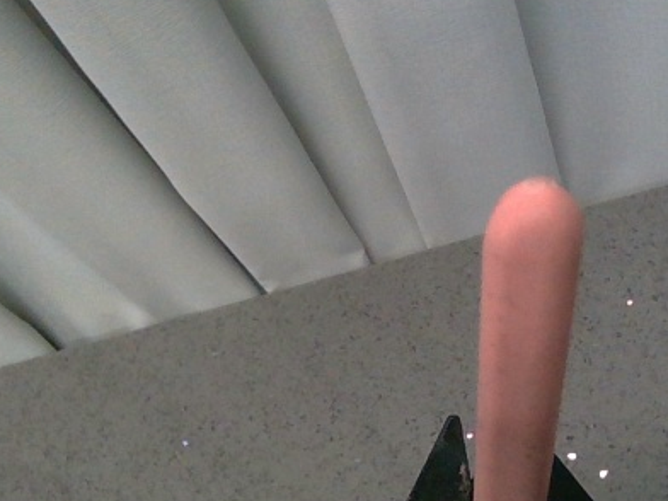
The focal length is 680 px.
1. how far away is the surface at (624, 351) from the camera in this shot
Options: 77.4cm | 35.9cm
35.9cm
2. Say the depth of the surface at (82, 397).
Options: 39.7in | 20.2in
20.2in
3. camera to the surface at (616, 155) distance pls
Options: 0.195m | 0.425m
0.425m
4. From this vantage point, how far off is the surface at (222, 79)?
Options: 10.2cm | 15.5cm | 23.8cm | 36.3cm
36.3cm
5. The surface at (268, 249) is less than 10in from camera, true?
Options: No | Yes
No
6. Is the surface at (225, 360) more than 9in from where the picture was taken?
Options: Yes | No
Yes
